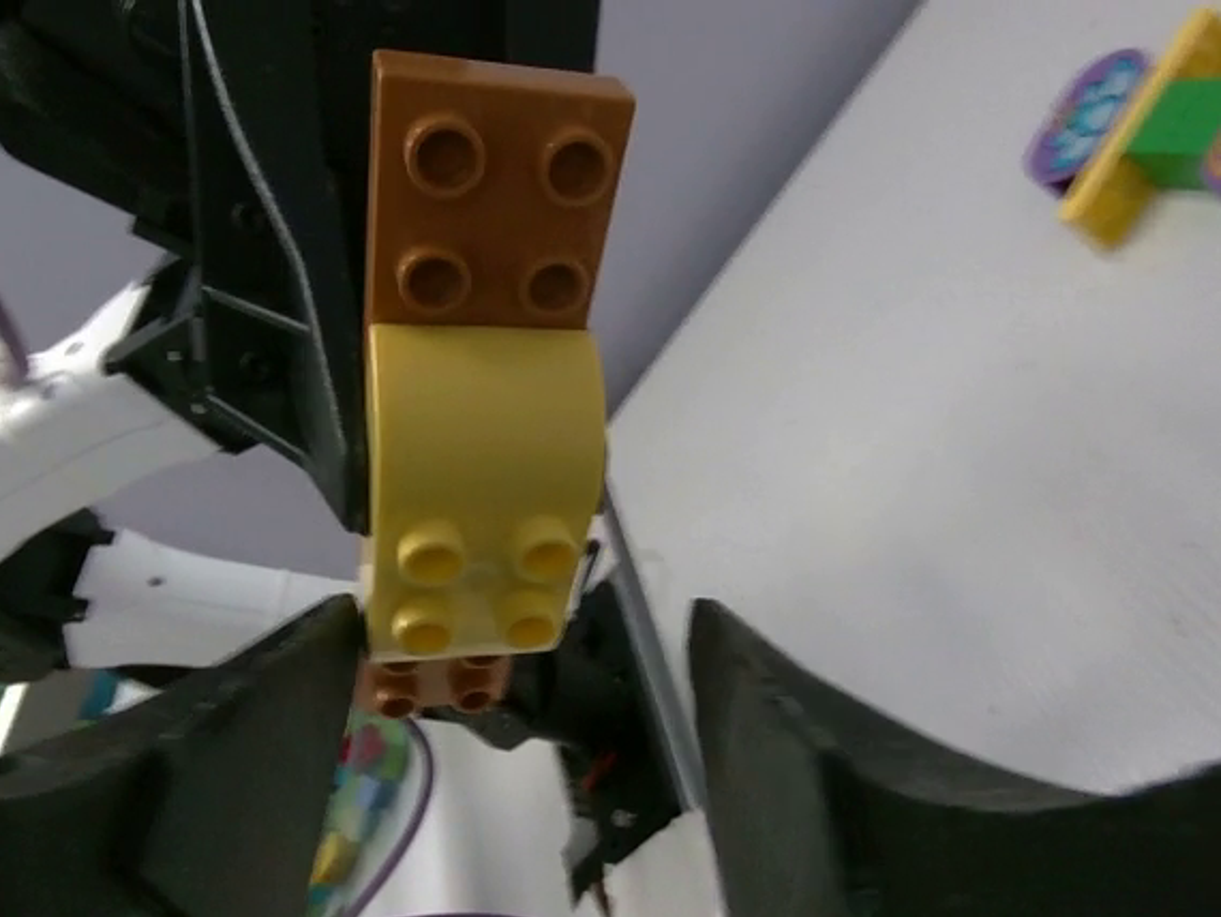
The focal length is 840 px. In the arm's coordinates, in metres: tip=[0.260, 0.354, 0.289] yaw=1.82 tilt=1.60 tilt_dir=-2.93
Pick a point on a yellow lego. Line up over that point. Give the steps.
Yellow lego: at (485, 416)
Going straight down, the gripper lands: right of the picture
Gap right in the picture: about 0.037 m (measured in the arm's xy plane; from this camera angle, the point appears left of the landing spot)
Gap up in the picture: about 0.000 m
Picture right, in the arm's axes = (cos(yaw), sin(yaw)) = (cos(1.82), sin(1.82)) = (-0.247, 0.969)
Picture up, in the arm's axes = (-sin(yaw), cos(yaw)) = (-0.969, -0.247)
Move = gap right * picture right + gap up * picture up = 0.037 * (-0.247, 0.969) + 0.000 * (-0.969, -0.247) = (-0.009, 0.036) m
Goal = tip + move = (0.260, 0.354) + (-0.009, 0.036) = (0.251, 0.390) m
Length of the move = sqrt((-0.009)^2 + 0.036^2) = 0.037 m
Lined up before moving (within 0.02 m)? 0.037 >= 0.02, so no
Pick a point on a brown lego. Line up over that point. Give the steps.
Brown lego: at (495, 172)
Going straight down, the gripper lands: right of the picture
Gap right in the picture: about 0.061 m (measured in the arm's xy plane; from this camera angle, the point appears left of the landing spot)
Gap up in the picture: about 0.016 m
Picture right, in the arm's axes = (cos(yaw), sin(yaw)) = (cos(1.82), sin(1.82)) = (-0.247, 0.969)
Picture up, in the arm's axes = (-sin(yaw), cos(yaw)) = (-0.969, -0.247)
Move = gap right * picture right + gap up * picture up = 0.061 * (-0.247, 0.969) + 0.016 * (-0.969, -0.247) = (-0.031, 0.055) m
Goal = tip + move = (0.260, 0.354) + (-0.031, 0.055) = (0.229, 0.409) m
Length of the move = sqrt((-0.031)^2 + 0.055^2) = 0.063 m
Lined up before moving (within 0.02 m)? 0.063 >= 0.02, so no
